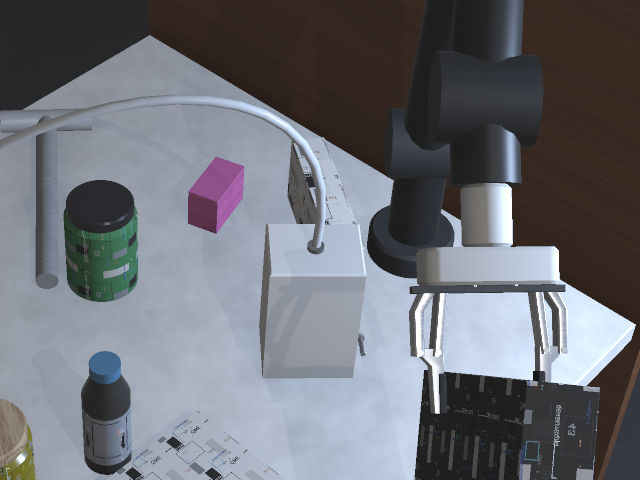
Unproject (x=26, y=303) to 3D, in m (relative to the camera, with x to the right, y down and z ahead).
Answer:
(-0.321, 0.069, 1.664)

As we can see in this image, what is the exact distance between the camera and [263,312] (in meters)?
1.593

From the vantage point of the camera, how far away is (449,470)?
1249 mm

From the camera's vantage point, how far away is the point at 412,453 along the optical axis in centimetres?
155.2

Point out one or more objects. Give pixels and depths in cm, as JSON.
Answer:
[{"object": "block", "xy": [215, 195], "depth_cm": 173.9}, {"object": "bottle", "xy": [106, 415], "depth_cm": 144.2}]

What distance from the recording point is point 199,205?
5.732ft

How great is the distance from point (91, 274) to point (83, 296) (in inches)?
1.56

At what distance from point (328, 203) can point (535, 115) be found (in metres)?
0.510

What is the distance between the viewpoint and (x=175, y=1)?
1.980 metres

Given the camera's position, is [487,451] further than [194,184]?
No

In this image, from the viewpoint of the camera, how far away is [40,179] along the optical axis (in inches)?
69.94

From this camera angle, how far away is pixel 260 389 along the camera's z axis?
1599 millimetres

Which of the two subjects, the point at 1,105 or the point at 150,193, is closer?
the point at 150,193

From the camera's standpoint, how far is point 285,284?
1.512m

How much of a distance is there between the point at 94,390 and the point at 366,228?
47.4 cm

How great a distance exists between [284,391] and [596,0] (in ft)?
1.687

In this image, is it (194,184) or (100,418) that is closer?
(100,418)

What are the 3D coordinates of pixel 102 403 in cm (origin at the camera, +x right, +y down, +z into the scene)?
(-20.5, 15.4, 143.4)
